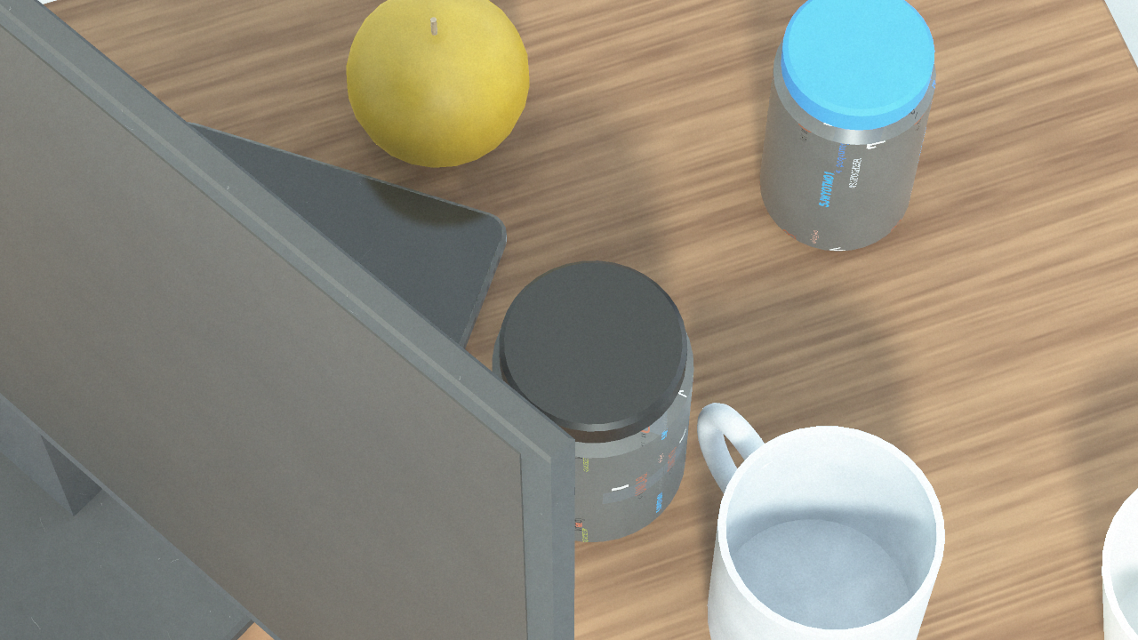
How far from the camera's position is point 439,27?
3.934ft

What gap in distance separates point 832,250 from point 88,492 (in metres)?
0.323

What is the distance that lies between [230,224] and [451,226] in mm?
548

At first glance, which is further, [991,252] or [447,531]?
[991,252]

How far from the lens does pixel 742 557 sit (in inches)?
46.09

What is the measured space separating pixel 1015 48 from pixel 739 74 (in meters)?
0.121

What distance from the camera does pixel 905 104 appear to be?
3.714 ft

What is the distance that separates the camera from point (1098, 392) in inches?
47.49

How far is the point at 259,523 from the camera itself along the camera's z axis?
2.922 ft

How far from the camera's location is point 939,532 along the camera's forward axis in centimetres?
108.2

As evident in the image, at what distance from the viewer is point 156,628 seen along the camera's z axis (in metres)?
1.152

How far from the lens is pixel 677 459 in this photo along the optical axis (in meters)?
1.144

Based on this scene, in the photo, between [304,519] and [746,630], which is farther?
[746,630]

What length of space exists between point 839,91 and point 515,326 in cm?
15.9

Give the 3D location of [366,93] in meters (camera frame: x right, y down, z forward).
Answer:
(-0.083, -0.093, 1.206)

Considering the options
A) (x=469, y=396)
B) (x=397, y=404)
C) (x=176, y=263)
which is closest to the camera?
(x=469, y=396)

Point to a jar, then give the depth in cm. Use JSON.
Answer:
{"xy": [846, 121], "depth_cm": 113.4}

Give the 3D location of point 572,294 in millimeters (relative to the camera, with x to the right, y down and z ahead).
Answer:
(1, -9, 1100)
